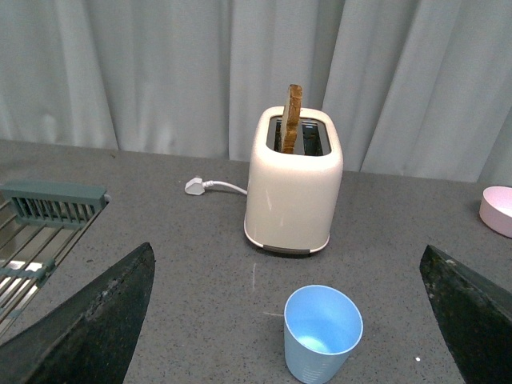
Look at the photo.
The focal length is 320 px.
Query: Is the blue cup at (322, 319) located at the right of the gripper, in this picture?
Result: yes
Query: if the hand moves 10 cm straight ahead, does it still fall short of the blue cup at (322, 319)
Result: yes
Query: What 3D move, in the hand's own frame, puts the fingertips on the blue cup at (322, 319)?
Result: 6.7 cm right, 23.8 cm down, 16.6 cm forward
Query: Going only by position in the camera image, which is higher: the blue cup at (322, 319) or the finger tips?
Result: the finger tips
